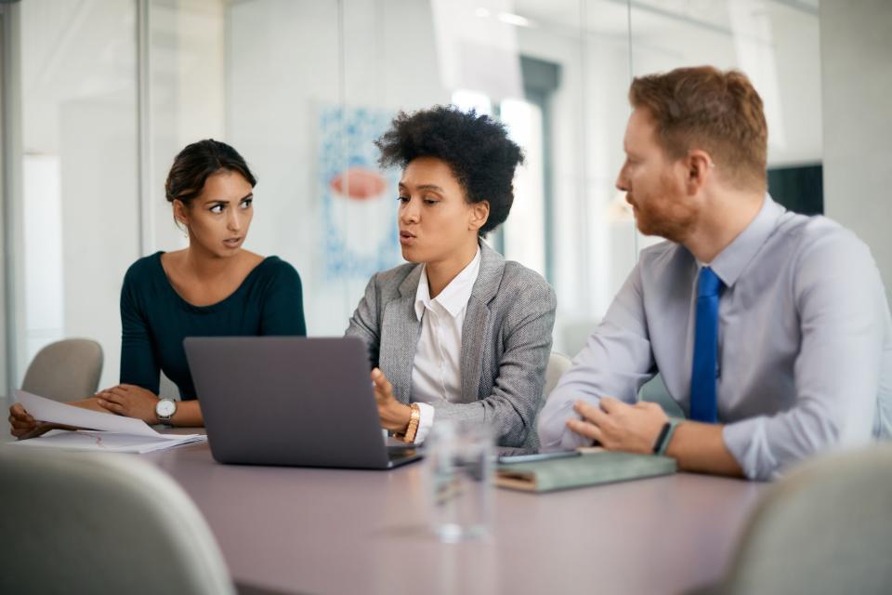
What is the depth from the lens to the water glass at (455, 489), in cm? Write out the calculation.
Edges: (460, 423), (454, 542)
Physical size across the line of sight ≈ 14.6 cm
Apparent size = √((460 − 454)² + (542 − 423)²) = 119 px
Focal length ≈ 940 px
Distance = focal length × physical size ÷ apparent size = 940 × 14.6 ÷ 119 = 115.3 cm
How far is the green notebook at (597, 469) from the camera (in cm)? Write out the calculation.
Edges: (496, 482), (669, 458)
Physical size across the line of sight ≈ 26.3 cm
Apparent size = √((669 − 496)² + (482 − 458)²) = 175 px
Distance = focal length × physical size ÷ apparent size = 940 × 26.3 ÷ 175 = 141.3 cm
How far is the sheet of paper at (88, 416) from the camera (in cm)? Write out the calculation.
Edges: (14, 398), (168, 436)
Physical size across the line of sight ≈ 33.9 cm
Apparent size = √((168 − 14)² + (436 − 398)²) = 159 px
Distance = focal length × physical size ÷ apparent size = 940 × 33.9 ÷ 159 = 200.4 cm
